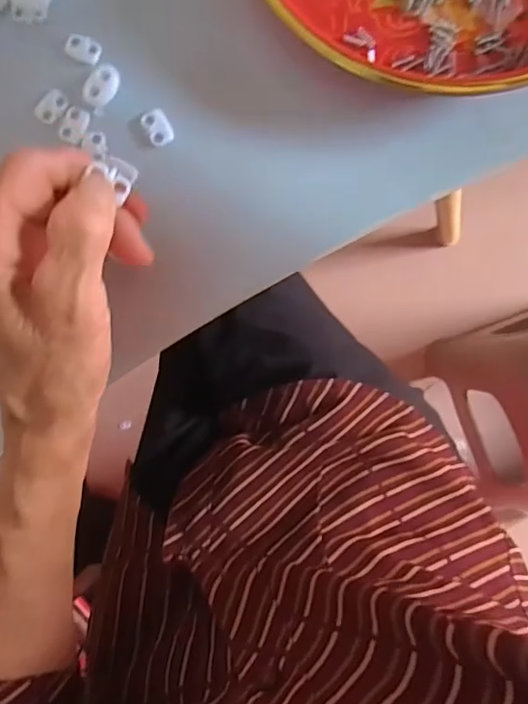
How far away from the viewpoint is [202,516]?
393 millimetres

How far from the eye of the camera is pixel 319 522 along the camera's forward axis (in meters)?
0.38

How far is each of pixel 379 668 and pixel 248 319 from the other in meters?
0.26

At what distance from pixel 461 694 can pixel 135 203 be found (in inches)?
9.63

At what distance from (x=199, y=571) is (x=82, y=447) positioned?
0.12m

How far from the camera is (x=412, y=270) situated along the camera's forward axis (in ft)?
3.33

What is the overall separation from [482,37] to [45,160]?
0.22 metres

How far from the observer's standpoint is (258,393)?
1.444ft

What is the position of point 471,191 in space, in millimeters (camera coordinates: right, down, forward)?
(358, -276, 956)

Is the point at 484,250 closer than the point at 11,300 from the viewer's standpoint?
No

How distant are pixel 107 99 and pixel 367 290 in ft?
2.53

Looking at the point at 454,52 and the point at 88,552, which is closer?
the point at 454,52

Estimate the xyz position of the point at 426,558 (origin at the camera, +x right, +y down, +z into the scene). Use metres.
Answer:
(0.107, 0.137, 0.359)

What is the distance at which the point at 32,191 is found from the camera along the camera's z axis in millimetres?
215

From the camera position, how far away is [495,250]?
1007 millimetres

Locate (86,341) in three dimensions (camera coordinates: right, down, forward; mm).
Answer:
(-68, -4, 213)

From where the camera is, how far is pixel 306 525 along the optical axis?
383 millimetres

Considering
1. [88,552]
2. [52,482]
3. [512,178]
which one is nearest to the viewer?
[52,482]

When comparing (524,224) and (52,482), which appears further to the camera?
(524,224)

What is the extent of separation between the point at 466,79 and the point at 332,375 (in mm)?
222

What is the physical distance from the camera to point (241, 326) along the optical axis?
436 millimetres

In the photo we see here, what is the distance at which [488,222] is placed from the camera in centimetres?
98.8

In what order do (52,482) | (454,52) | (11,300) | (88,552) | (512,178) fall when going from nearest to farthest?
(11,300), (52,482), (454,52), (88,552), (512,178)
